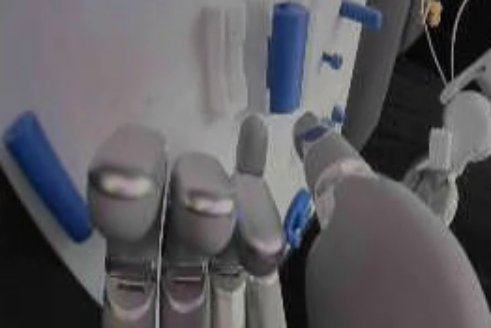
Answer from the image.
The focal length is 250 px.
In this image, is the cylinder narrower than 0.05 m? (Y/N) Y.
Depth estimate for the cylinder, please. Approximately 0.150 m.
